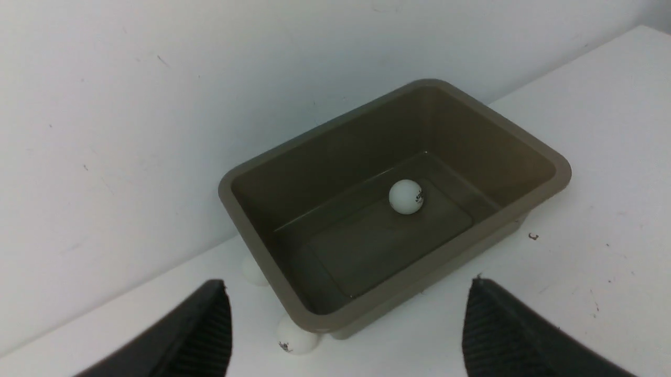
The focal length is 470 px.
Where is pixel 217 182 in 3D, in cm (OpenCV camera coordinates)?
(-13.4, -1.3, 52.5)

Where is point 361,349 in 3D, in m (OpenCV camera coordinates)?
(0.023, 0.150, 0.457)

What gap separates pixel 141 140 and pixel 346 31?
23.4cm

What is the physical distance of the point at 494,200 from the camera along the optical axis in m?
0.556

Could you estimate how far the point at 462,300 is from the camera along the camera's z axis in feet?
1.573

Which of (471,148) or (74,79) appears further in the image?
(471,148)

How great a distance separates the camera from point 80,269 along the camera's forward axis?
1.630 feet

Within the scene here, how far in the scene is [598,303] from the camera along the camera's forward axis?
1.503ft

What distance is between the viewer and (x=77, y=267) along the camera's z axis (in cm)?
49.3

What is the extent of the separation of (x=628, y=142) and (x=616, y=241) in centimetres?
16.8

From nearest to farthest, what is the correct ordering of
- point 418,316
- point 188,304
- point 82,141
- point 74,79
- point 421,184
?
1. point 188,304
2. point 74,79
3. point 82,141
4. point 418,316
5. point 421,184

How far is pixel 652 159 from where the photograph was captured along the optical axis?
22.64 inches

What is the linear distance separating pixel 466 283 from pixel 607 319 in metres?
0.131

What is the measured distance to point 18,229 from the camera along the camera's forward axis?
436 mm

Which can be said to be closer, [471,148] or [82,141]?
[82,141]

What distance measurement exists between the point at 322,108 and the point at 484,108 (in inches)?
7.23

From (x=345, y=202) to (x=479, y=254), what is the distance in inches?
6.78

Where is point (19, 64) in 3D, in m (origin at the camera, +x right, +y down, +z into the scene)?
(-0.242, -0.099, 0.359)

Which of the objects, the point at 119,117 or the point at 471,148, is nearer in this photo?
the point at 119,117

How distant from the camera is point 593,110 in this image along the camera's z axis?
2.136ft

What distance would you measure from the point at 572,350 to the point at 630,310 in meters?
0.444

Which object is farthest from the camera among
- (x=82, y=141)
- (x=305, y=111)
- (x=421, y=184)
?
(x=421, y=184)

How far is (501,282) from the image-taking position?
0.487 m
